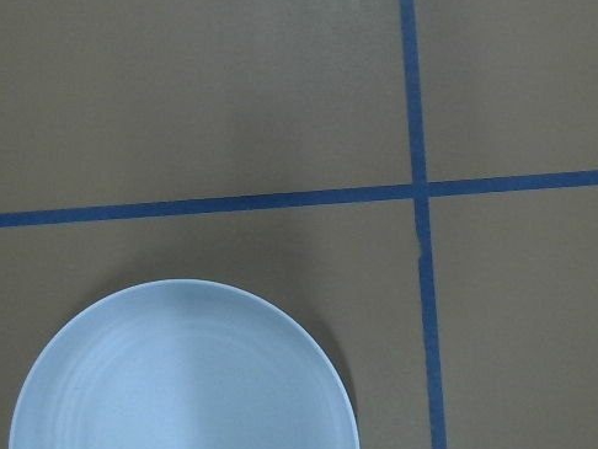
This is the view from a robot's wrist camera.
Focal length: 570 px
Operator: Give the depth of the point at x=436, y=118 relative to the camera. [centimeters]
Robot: Approx. 38.5 cm
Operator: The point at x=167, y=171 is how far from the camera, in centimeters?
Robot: Approx. 40.6 cm
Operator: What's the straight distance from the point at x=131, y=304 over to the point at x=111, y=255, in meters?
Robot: Approx. 0.044 m
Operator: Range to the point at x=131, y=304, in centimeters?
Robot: Approx. 38.5 cm
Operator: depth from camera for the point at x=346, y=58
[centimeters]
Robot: Approx. 39.4 cm
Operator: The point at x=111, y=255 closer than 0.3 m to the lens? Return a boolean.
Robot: False
